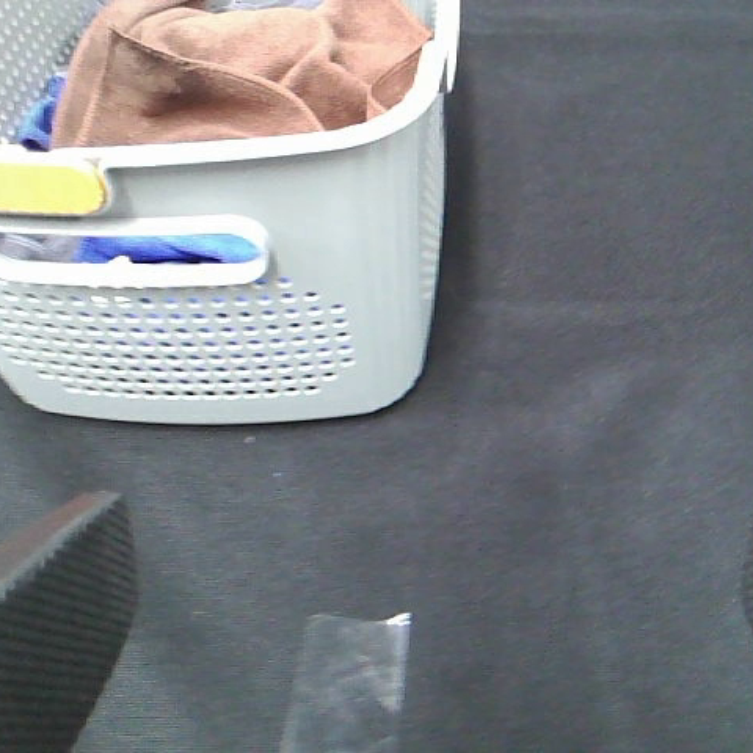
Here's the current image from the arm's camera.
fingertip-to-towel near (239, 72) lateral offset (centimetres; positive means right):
-10.7
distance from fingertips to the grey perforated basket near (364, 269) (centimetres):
22.6
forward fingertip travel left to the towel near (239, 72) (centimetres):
35.8
